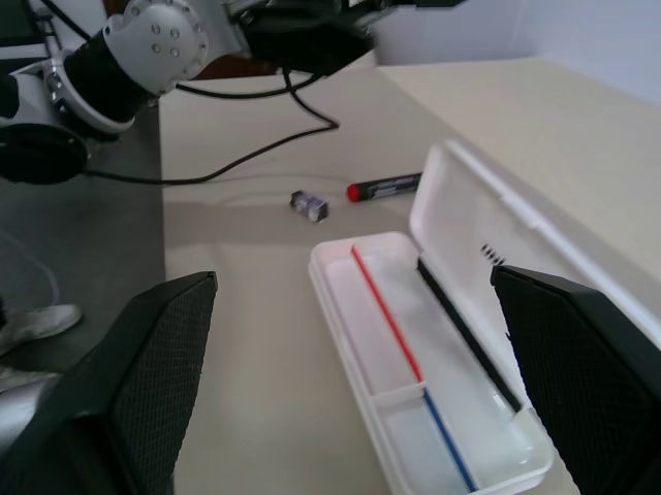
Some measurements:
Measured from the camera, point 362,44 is 24.9 cm away.
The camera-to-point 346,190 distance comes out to 42.6 cm.
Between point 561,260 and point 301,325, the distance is 16.8 cm.
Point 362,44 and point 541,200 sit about 27.7 cm from each other.
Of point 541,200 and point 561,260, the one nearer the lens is point 561,260.
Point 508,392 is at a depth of 23.7 cm.
